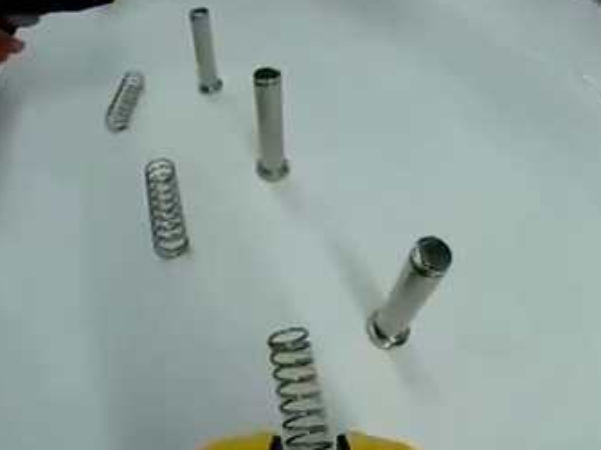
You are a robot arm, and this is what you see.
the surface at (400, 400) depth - 127mm.
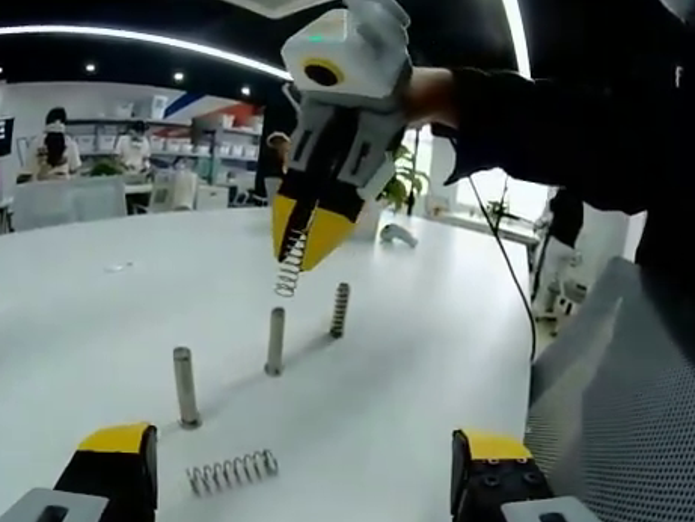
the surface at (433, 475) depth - 167mm.
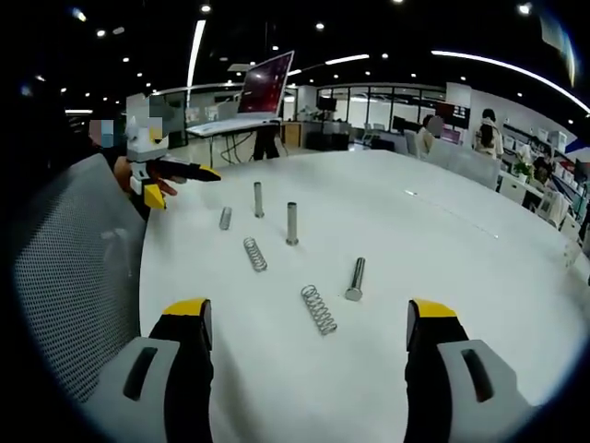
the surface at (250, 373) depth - 111mm.
